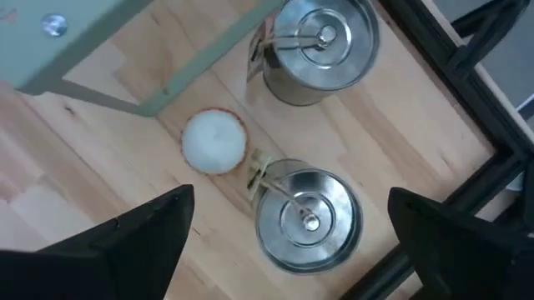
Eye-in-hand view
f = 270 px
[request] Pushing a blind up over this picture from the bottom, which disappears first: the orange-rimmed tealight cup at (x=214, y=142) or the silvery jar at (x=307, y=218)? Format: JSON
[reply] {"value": "the silvery jar"}
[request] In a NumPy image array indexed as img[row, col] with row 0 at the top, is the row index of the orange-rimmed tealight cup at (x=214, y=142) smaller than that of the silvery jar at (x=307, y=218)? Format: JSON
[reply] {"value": "yes"}
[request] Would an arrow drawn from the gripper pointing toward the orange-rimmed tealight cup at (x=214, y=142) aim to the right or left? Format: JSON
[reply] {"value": "left"}
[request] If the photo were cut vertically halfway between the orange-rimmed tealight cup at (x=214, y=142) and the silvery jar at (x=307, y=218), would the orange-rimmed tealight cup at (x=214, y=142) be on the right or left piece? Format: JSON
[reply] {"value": "left"}
